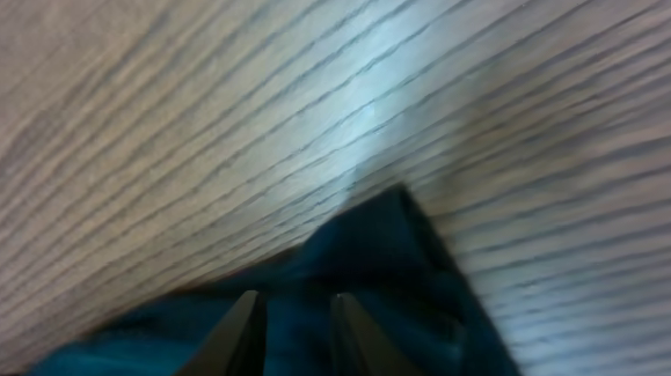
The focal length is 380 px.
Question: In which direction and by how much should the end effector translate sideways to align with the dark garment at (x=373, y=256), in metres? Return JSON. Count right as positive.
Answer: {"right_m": 0.030}

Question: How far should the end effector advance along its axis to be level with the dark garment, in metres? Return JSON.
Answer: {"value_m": 0.051}

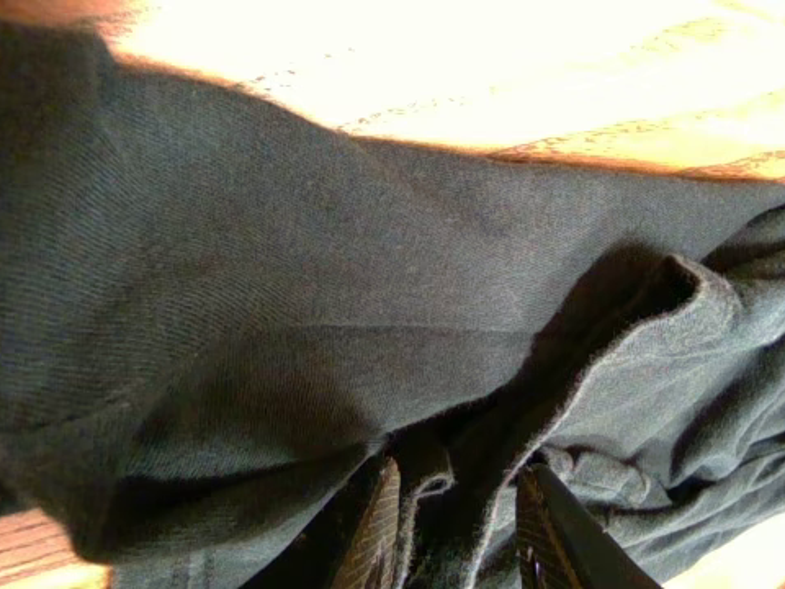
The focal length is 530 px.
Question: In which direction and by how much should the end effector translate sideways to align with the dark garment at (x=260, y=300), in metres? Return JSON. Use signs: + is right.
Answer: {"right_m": -0.036}

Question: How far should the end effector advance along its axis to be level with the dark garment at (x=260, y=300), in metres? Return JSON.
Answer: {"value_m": 0.017}

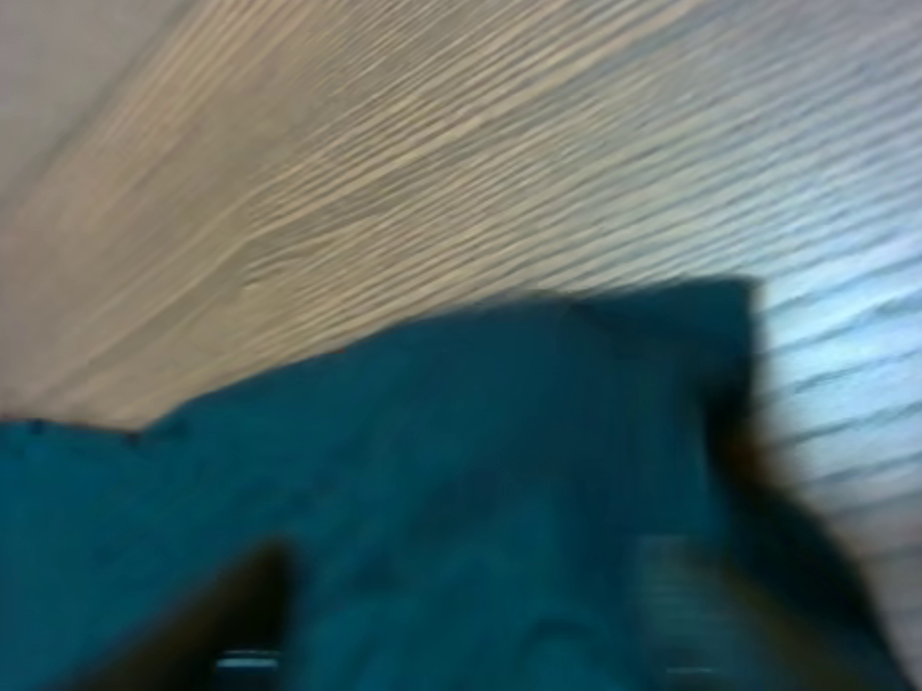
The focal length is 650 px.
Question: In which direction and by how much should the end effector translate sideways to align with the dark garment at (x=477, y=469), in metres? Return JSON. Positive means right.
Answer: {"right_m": 0.002}

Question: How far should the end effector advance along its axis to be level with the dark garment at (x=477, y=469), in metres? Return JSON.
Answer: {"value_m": 0.098}

